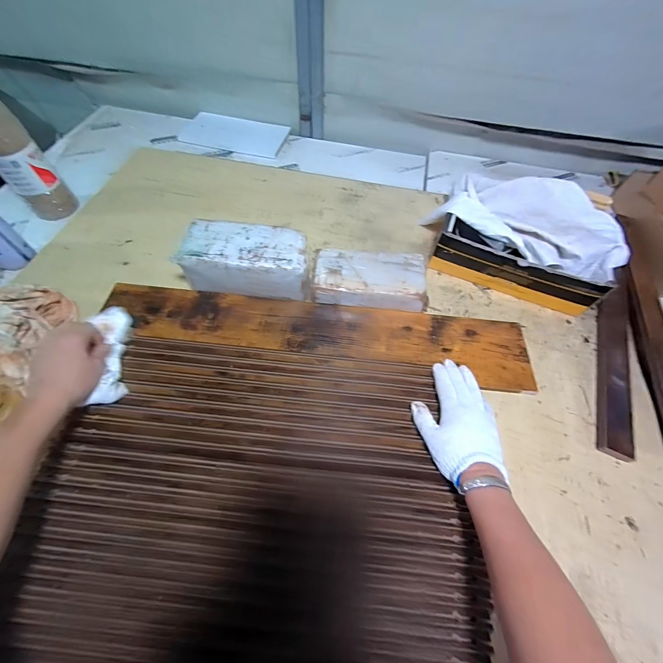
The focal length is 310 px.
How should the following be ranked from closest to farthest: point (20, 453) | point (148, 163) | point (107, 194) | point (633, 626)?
point (20, 453) < point (633, 626) < point (107, 194) < point (148, 163)

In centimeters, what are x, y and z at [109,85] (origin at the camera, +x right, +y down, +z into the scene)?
(-70.3, -77.7, 98.7)

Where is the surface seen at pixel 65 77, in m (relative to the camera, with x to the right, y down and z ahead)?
(-0.814, -0.776, 0.952)

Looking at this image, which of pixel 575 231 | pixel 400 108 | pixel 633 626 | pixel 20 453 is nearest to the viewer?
pixel 20 453

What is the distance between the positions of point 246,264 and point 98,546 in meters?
0.411

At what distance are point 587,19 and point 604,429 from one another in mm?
908

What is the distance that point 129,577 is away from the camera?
337 millimetres

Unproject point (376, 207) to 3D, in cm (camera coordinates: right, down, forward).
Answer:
(10.9, -30.1, 75.5)

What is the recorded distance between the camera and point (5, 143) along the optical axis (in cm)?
57.7

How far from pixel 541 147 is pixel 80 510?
126.2 cm

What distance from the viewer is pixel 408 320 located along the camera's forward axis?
1.866ft

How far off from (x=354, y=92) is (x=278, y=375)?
810 millimetres

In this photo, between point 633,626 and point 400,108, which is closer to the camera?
point 633,626

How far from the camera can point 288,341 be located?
0.540 meters

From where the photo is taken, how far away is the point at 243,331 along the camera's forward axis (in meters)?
0.546

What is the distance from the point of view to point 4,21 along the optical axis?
2.864 feet

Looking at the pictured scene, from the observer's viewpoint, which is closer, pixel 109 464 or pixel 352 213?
pixel 109 464

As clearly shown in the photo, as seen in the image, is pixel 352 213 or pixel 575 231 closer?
pixel 575 231

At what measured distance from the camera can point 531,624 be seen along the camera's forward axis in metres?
0.233

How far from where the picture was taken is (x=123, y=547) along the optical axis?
354 millimetres

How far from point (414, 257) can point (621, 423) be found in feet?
1.390

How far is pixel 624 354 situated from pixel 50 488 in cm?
90.4

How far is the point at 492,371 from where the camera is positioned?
0.519m
